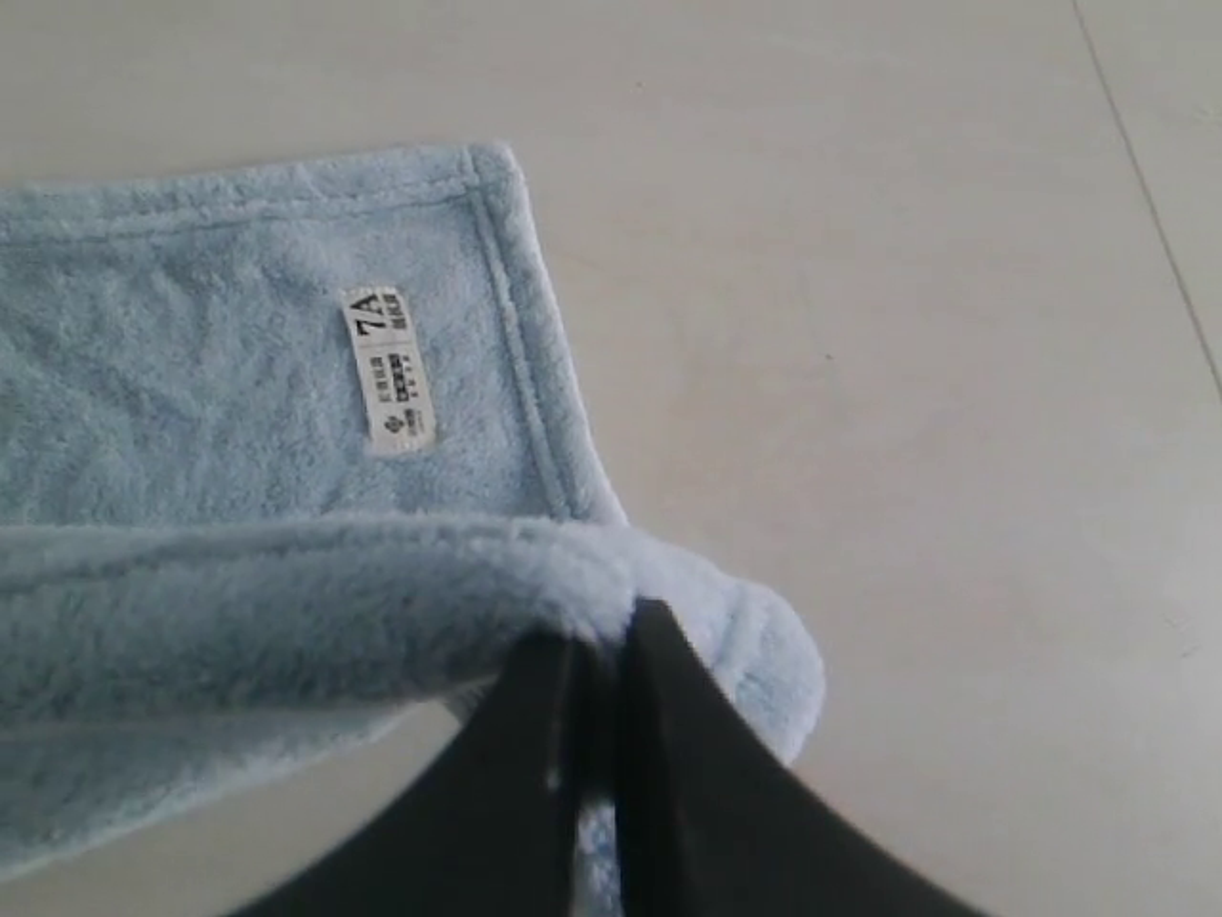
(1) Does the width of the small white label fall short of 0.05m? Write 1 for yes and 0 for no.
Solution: 1
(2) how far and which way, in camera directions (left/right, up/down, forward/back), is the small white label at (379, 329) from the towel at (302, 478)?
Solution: 0.017m right, 0.047m up, 0.025m forward
